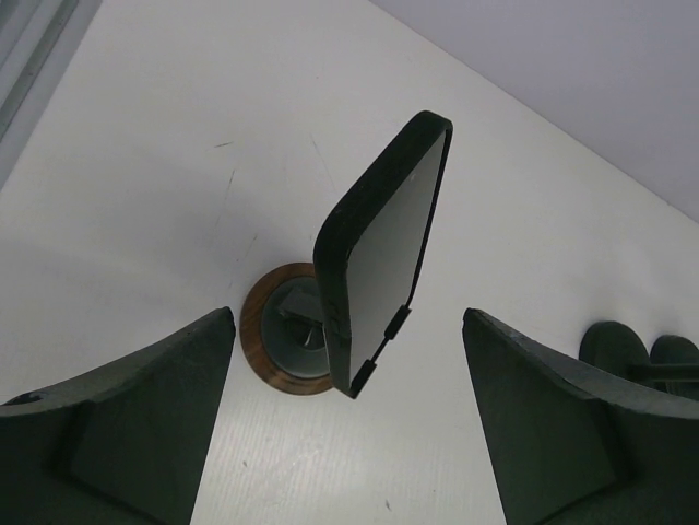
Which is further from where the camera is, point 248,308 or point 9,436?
point 248,308

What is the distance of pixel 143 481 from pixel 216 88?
299 millimetres

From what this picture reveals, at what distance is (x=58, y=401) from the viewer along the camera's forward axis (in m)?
0.071

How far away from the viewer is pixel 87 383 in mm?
84

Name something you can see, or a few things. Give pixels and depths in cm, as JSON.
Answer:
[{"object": "phone", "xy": [382, 246], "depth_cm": 15.0}]

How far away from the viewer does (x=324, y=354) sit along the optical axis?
0.992 ft

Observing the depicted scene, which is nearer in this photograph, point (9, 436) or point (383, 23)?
point (9, 436)

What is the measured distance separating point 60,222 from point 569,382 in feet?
0.914

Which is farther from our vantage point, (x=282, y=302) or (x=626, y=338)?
(x=626, y=338)

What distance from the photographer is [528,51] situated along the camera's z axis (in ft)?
1.430

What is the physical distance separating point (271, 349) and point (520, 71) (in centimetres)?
39.7

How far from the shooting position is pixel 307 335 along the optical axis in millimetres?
296

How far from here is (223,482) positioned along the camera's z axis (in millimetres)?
264

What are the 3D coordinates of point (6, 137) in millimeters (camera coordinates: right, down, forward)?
(-210, -80, 257)

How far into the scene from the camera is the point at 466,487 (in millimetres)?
348

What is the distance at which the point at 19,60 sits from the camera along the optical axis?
285mm

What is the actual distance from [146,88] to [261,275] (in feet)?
0.497

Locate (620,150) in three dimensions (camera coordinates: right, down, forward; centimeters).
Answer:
(34.1, -15.1, 53.8)
